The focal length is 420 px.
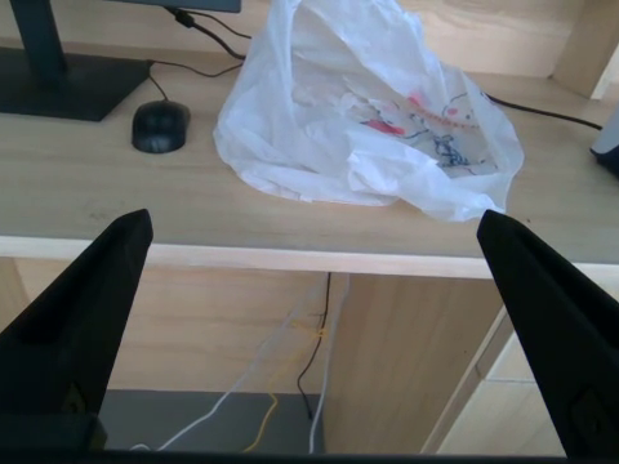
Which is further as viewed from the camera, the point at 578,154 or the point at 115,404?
the point at 115,404

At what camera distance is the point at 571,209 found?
0.39 metres

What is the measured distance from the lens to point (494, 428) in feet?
1.54

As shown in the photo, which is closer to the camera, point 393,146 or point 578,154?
point 393,146

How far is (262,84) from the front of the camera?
386 millimetres

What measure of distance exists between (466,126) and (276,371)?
841 mm

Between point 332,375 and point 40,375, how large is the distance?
1.01 m

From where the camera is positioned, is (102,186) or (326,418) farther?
(326,418)

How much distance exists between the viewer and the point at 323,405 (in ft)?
3.68

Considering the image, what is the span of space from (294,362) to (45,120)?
0.83m

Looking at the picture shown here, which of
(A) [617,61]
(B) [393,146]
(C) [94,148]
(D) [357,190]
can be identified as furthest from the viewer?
(A) [617,61]

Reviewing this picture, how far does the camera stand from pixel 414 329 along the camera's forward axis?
1.847ft

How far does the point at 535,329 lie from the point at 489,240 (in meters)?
0.03

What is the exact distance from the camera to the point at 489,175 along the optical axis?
34.4cm

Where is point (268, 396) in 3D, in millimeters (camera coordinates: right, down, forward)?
(-114, 457, 1160)

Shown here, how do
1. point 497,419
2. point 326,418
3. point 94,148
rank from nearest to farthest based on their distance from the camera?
point 94,148 < point 497,419 < point 326,418

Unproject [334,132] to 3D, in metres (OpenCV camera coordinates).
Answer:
(0.017, -0.070, 0.302)

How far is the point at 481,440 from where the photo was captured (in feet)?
1.58

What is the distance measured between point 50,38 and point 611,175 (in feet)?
2.08

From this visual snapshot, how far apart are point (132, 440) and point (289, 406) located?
1.371 ft

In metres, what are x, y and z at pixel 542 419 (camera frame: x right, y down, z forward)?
(0.250, 0.202, 0.464)

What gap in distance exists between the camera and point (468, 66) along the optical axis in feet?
2.39

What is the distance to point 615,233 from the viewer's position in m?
0.36
